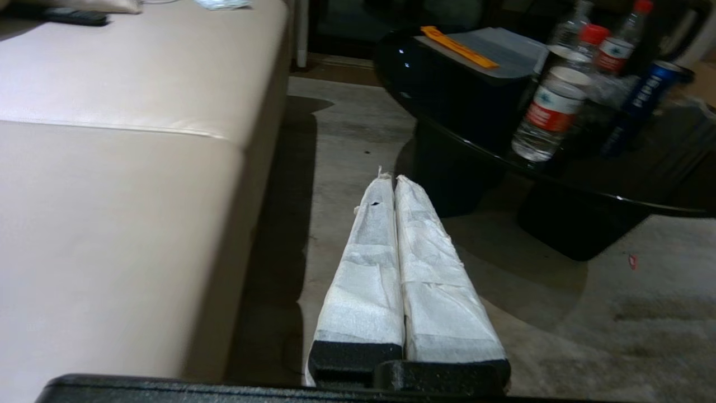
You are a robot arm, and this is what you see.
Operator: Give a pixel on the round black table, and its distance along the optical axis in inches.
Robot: column 615, row 184, 23.8in
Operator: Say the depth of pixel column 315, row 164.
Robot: The camera is 49.2in from pixel column 315, row 164.
